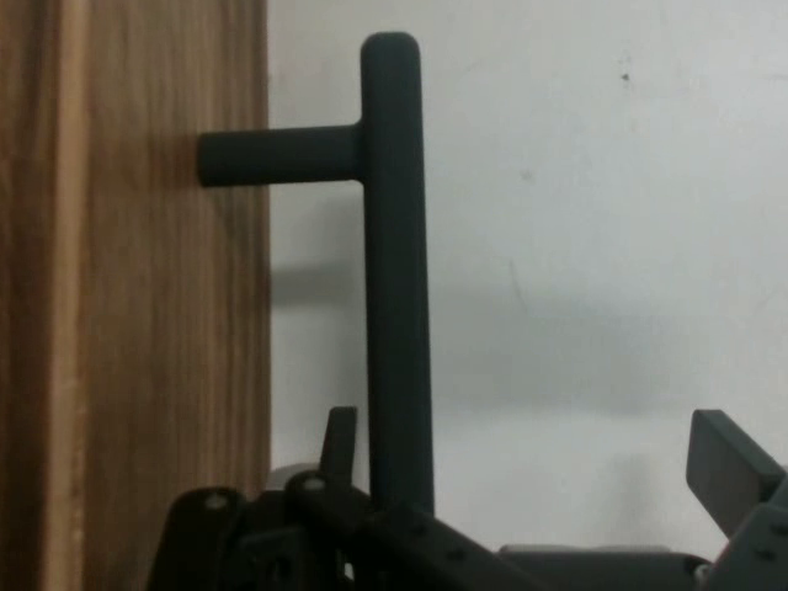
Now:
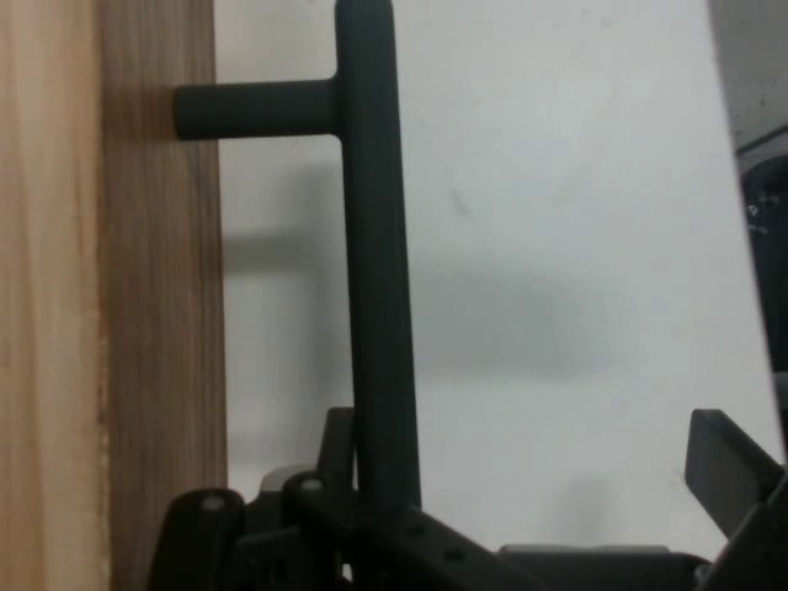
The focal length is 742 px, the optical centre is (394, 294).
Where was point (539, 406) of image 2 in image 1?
out of view
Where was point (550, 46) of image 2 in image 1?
out of view
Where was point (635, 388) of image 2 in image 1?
out of view
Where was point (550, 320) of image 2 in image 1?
out of view
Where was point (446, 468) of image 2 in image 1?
out of view
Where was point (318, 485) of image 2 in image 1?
on the gripper
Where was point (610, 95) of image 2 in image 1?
out of view
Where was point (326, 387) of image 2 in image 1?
out of view
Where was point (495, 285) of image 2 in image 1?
out of view
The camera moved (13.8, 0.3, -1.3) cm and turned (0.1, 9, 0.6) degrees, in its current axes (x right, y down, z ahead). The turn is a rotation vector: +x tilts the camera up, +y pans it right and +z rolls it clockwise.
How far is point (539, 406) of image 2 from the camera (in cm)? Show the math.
Match in image 1: out of view, so can't triangulate
Depth ≈ 25.5 cm
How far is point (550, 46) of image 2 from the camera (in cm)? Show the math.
Match in image 1: out of view, so can't triangulate
Depth ≈ 26.8 cm
